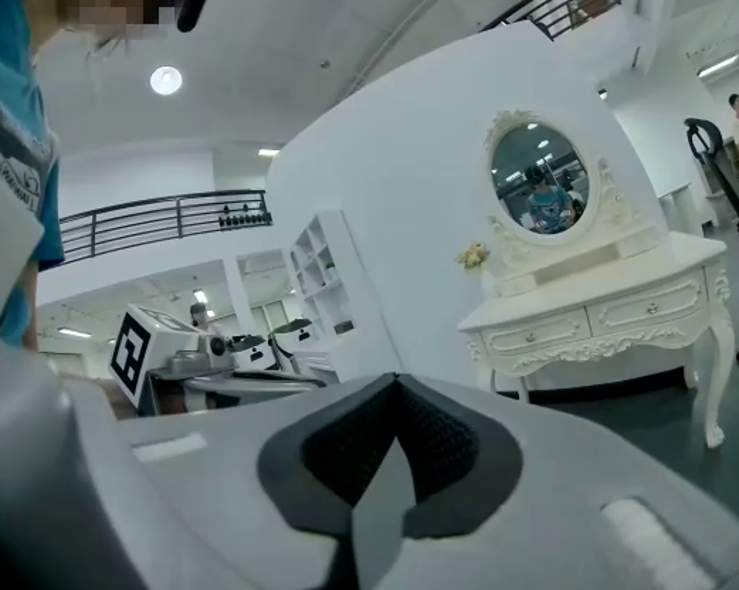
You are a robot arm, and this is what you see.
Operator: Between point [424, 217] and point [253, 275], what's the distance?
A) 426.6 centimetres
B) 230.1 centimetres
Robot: A)
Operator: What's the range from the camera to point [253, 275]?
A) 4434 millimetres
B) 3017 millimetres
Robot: A)
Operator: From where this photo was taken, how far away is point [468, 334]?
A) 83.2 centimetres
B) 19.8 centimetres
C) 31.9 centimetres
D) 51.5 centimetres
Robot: A)
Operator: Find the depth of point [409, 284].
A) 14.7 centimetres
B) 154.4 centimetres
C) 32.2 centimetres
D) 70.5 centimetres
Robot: B)
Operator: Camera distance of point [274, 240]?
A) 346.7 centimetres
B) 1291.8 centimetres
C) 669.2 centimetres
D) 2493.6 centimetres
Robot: A)
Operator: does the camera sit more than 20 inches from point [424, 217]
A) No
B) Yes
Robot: B)
